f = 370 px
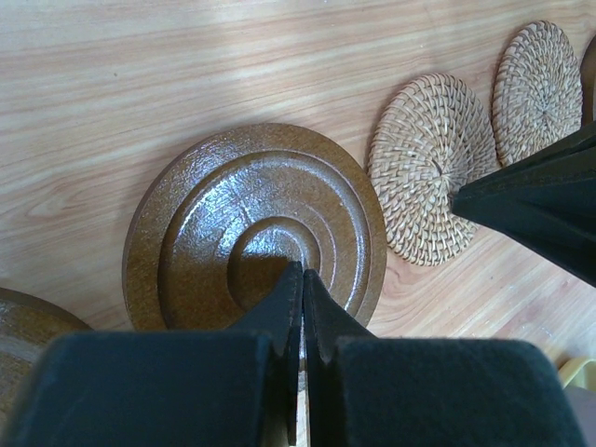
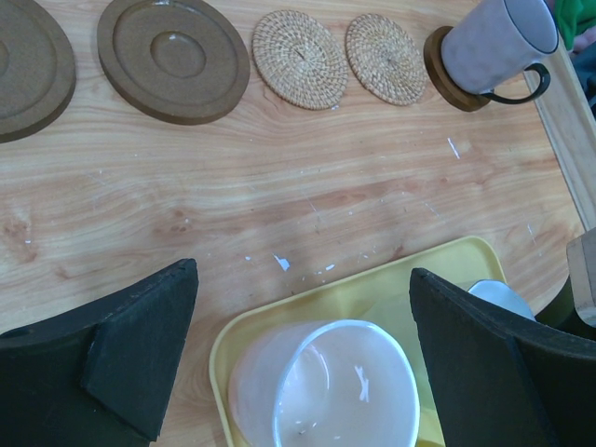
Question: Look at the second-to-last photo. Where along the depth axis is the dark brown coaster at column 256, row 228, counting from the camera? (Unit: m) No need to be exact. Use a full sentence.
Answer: The camera sees the dark brown coaster at column 256, row 228 at a depth of 0.14 m.

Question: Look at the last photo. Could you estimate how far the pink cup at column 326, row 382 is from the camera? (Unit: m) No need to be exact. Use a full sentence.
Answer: Looking through the camera, the pink cup at column 326, row 382 is about 0.26 m away.

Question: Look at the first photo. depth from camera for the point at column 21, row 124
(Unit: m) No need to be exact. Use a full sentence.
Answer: The point at column 21, row 124 is at a depth of 0.10 m.

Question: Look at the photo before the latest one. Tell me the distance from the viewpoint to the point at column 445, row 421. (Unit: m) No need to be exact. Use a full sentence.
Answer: The camera sees the point at column 445, row 421 at a depth of 0.03 m.

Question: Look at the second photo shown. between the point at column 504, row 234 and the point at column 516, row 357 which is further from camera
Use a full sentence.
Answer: Between the point at column 504, row 234 and the point at column 516, row 357, the greater distance from the camera belongs to the point at column 504, row 234.

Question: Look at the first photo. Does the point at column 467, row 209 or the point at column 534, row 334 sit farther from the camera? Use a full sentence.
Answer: From the camera's viewpoint, the farther of the point at column 467, row 209 and the point at column 534, row 334 is the point at column 534, row 334.

